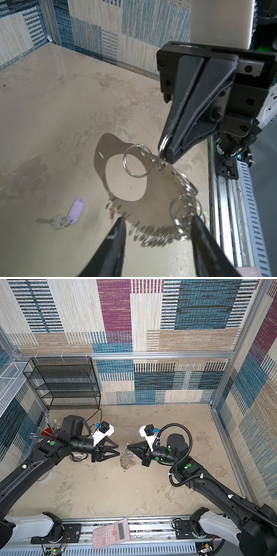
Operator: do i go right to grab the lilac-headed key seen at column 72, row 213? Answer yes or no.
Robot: no
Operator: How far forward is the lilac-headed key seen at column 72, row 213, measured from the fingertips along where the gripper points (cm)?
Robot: 15.2 cm
